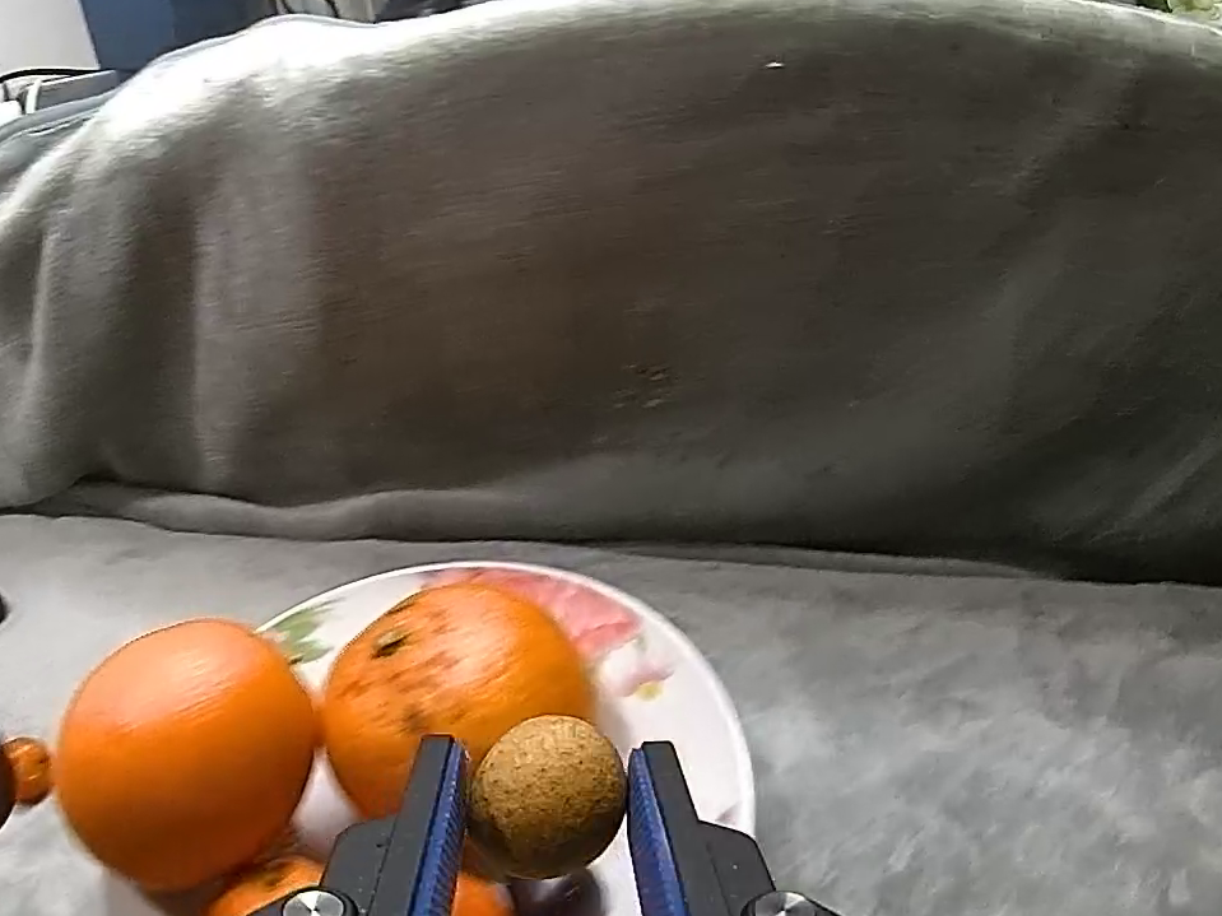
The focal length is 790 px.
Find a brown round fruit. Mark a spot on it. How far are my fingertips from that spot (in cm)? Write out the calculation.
Where the fingertips would meet: at (544, 779), depth ≈ 12.9 cm
Brown round fruit: at (548, 785), depth ≈ 11.5 cm
Forward = object depth - fingertip depth = 11.5 - 12.9 = -1.4 cm
Right of the fingertips ≈ 0.1 cm
Down from the fingertips ≈ -0.3 cm
Straight-line distance = √(forward² + right² + down²) = √((-1.4)² + 0.1² + (-0.3)²) = 1.4 cm
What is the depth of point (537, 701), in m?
0.183
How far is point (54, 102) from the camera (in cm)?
29.8
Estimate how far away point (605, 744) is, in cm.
12.2
